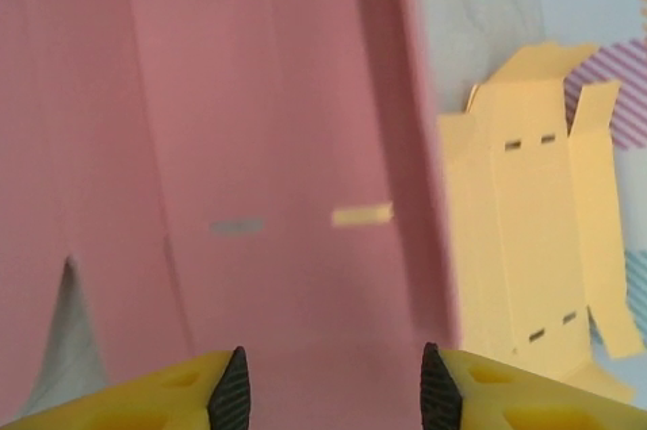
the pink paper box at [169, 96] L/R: left
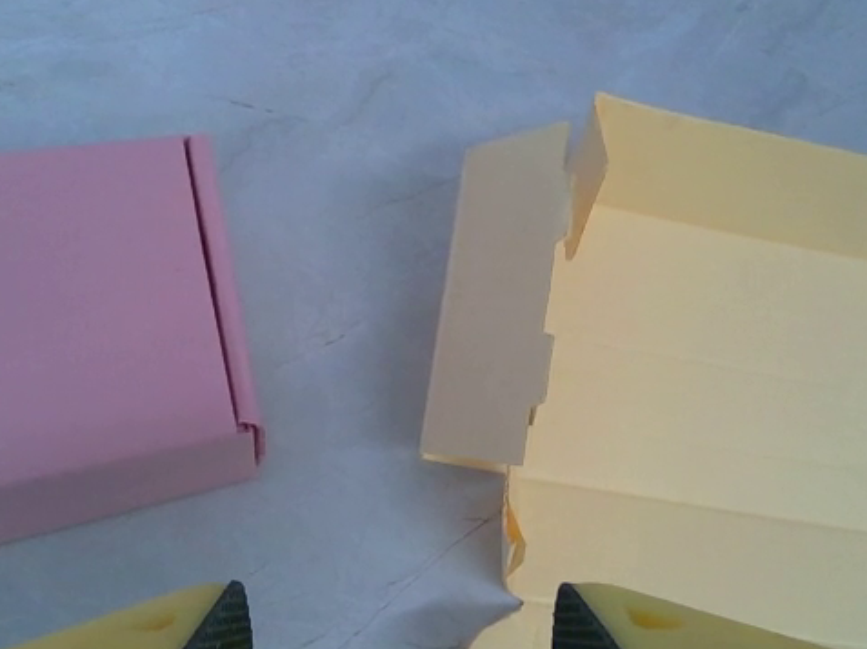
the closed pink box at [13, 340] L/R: left
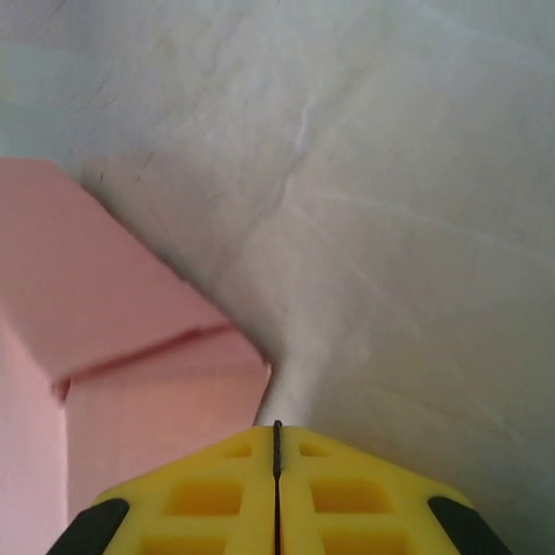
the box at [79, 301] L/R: left
